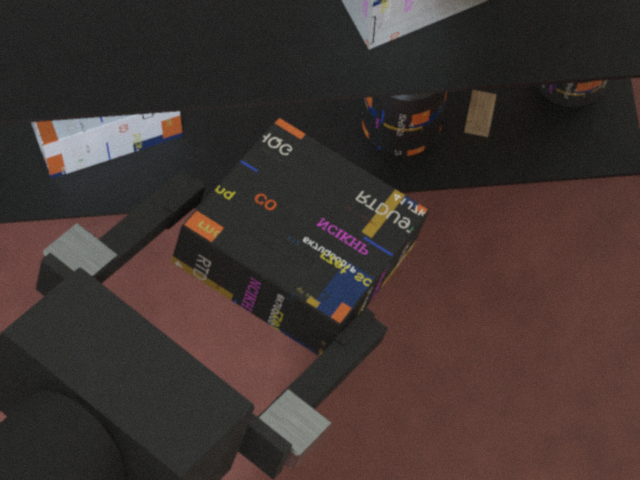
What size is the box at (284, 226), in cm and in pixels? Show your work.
Physical size ≈ 8.2 cm
Endpoints: (218, 184), (380, 287)
Size in pixels = √((380 − 218)² + (287 − 184)²) = 192 px
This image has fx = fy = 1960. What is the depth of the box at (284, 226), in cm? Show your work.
Distance = focal length × physical size / size in pixels = 1960 × 8.2 / 192 = 83.7 cm
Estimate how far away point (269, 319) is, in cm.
82.3
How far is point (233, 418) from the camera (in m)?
0.747
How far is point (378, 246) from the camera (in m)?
0.830
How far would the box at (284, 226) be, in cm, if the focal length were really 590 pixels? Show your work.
Distance = focal length × physical size / size in pixels = 590 × 8.2 / 192 = 25.2 cm
